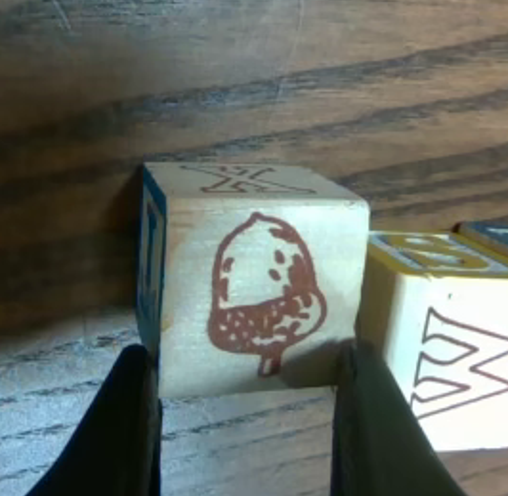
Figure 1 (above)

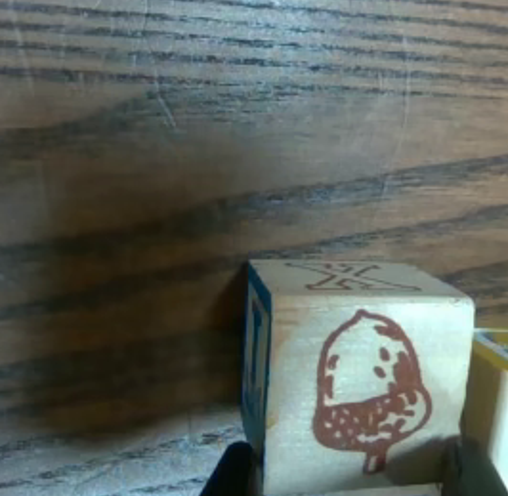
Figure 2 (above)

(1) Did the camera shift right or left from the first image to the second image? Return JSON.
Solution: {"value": "left"}
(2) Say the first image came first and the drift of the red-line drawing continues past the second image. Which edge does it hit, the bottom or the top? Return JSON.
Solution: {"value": "the bottom"}
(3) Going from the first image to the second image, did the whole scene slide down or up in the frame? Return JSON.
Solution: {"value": "down"}
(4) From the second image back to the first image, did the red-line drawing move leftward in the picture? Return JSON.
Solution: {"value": "yes"}
